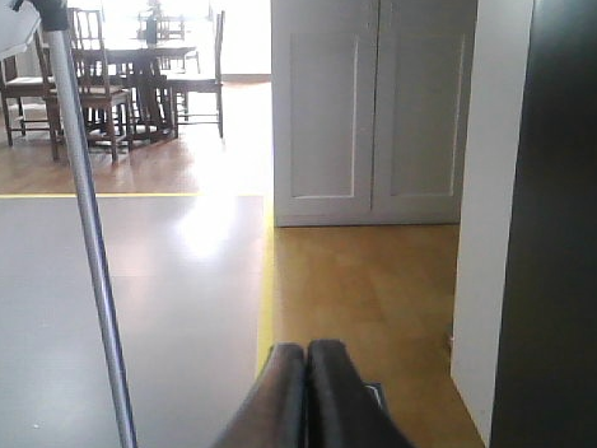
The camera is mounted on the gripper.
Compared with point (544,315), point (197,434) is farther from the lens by 0.6 m.
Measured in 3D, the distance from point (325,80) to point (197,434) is 1.8 m.
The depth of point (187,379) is 1.8 m.
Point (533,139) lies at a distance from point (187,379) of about 1.2 m.
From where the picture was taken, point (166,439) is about 1.6 m away.
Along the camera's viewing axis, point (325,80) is 2.9 m out.
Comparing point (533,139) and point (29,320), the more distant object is point (29,320).
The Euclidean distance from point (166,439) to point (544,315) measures 1.0 m.
